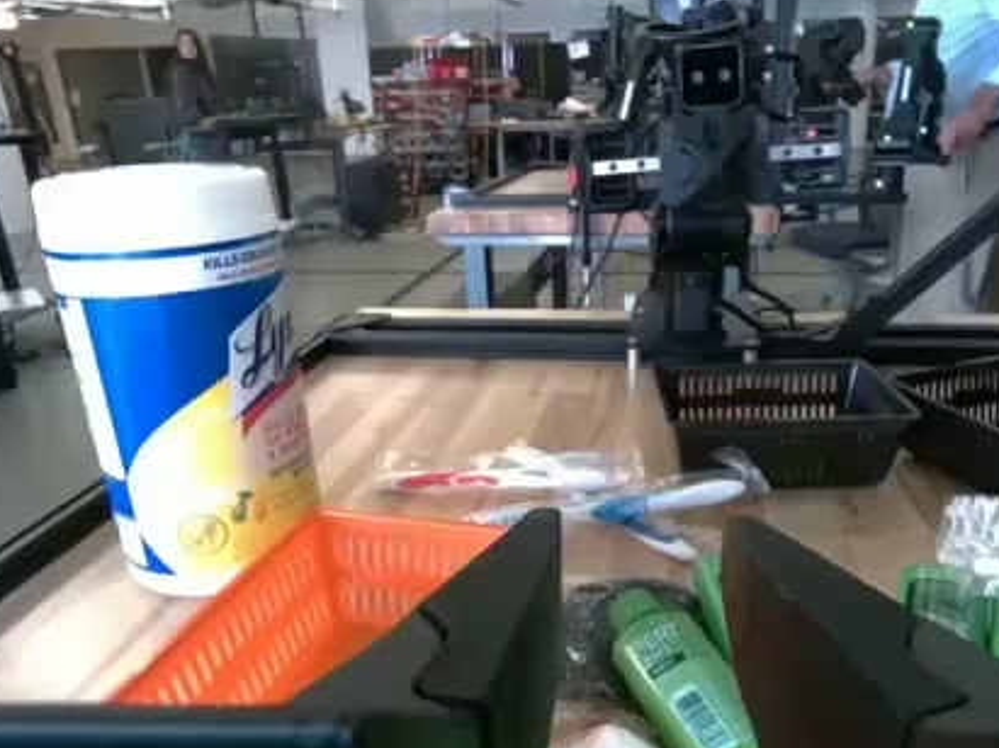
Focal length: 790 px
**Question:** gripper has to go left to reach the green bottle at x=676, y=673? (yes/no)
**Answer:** no

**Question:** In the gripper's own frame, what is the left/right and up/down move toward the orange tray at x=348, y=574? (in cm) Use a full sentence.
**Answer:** To line the gripper up with the orange tray at x=348, y=574 in its own frame, it should move 11.9 cm to the left and 14.3 cm down.

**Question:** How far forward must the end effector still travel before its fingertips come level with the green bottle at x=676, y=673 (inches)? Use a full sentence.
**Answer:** Projected onto the approach axis, the distance from the fingertips to the green bottle at x=676, y=673 comes to 6.3 in.

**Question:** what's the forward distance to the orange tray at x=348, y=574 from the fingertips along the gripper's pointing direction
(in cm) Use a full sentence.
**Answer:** The gripper's remaining advance to be level with the orange tray at x=348, y=574 is 23.7 cm.

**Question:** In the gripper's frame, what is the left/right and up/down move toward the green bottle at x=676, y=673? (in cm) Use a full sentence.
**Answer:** The alignment correction needed for the green bottle at x=676, y=673 in the end effector's frame is 3.1 cm to the right and 14.2 cm down.

